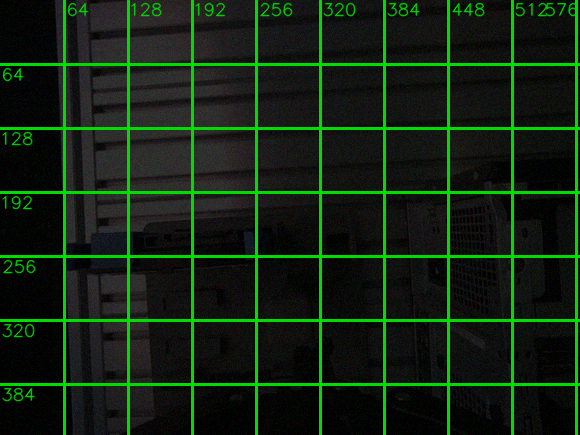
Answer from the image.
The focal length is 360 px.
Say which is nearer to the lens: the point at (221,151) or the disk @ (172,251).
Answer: disk @ (172,251)
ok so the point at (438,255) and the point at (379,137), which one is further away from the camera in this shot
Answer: point at (379,137)
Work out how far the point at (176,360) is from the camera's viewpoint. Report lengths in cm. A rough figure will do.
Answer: 36
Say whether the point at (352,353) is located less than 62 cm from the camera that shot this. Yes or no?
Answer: yes
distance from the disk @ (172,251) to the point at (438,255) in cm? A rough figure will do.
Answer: 23
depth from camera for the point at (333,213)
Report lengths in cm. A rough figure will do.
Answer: 36
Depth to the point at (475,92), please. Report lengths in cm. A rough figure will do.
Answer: 37
